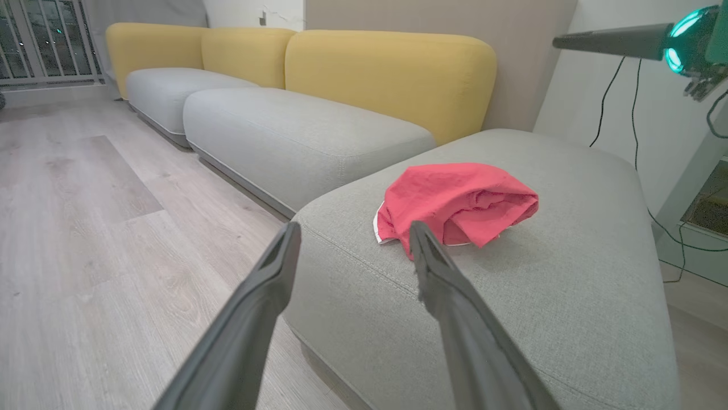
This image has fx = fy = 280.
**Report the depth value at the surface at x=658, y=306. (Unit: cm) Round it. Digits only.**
33

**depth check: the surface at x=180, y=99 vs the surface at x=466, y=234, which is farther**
surface at x=180, y=99

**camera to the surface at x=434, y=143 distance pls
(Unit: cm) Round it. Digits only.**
110

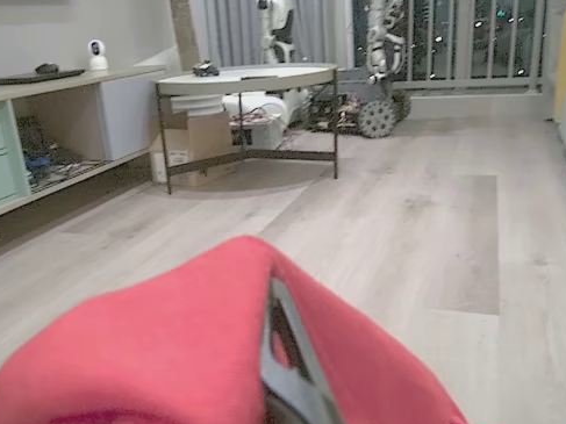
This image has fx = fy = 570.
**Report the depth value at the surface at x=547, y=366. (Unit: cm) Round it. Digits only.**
113

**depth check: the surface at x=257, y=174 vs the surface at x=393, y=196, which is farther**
surface at x=257, y=174

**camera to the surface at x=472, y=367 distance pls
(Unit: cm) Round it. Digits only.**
114

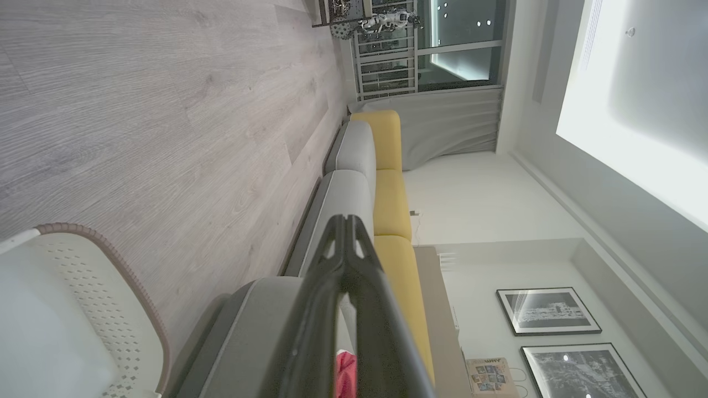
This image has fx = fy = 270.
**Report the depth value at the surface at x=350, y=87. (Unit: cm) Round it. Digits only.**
359

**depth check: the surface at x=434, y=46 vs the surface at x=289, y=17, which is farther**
surface at x=434, y=46

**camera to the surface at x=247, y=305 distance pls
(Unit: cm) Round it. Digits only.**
67

